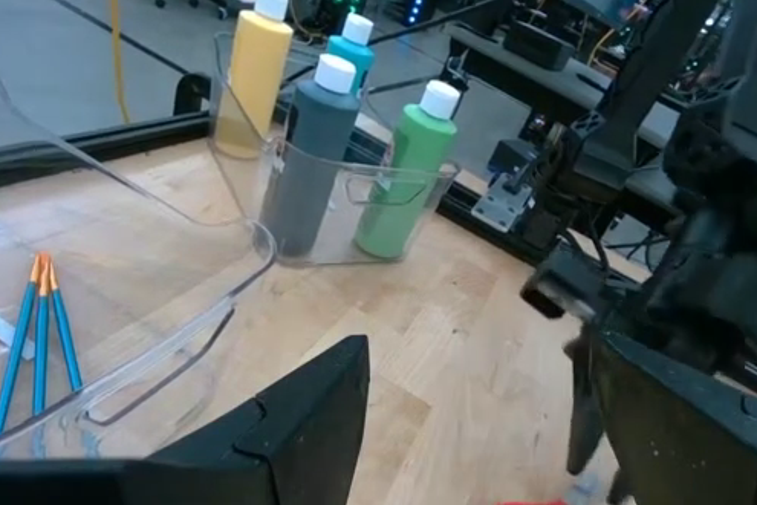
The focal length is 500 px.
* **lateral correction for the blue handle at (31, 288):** Left.
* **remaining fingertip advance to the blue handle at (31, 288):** 168 mm.
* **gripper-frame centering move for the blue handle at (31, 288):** Left: 246 mm, down: 57 mm.
